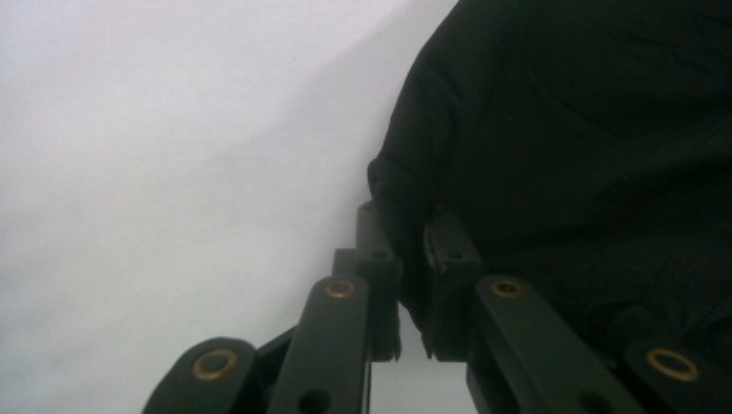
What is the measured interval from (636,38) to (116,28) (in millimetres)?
205

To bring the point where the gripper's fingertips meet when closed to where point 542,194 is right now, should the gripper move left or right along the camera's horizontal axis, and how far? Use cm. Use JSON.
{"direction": "right", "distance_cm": 5.9}

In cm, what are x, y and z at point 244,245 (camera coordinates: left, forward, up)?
(4.4, 13.7, -1.4)

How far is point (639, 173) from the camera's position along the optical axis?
5.90 inches

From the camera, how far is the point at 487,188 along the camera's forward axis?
14.2cm

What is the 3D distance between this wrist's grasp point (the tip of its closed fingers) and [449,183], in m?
0.036

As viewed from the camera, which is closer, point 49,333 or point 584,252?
point 49,333

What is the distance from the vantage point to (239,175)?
5.39 inches

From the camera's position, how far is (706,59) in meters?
0.161

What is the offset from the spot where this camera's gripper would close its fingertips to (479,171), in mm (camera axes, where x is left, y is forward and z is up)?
(-33, 28, 21)

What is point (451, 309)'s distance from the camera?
0.256ft

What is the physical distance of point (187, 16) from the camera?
135 millimetres

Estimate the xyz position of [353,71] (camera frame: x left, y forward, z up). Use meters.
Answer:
(0.005, 0.146, 0.053)

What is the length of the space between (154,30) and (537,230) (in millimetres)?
159

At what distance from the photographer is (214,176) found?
13.5 centimetres

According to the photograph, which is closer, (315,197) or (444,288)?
(444,288)

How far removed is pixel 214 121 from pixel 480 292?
4.39 inches

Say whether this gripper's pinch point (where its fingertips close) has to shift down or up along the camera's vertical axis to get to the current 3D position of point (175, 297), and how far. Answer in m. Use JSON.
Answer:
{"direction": "down", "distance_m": 0.025}

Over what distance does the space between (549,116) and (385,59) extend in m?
0.069

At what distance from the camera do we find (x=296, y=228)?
140mm

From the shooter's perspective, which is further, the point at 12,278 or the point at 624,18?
the point at 624,18

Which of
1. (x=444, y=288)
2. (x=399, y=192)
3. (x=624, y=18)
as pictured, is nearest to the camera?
(x=444, y=288)

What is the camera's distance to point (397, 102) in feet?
0.452

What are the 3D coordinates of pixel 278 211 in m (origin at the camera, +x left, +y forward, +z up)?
(0.032, 0.139, -0.001)

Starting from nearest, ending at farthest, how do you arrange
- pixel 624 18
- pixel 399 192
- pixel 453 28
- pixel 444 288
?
pixel 444 288, pixel 399 192, pixel 453 28, pixel 624 18

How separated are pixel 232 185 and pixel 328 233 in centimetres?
4.0
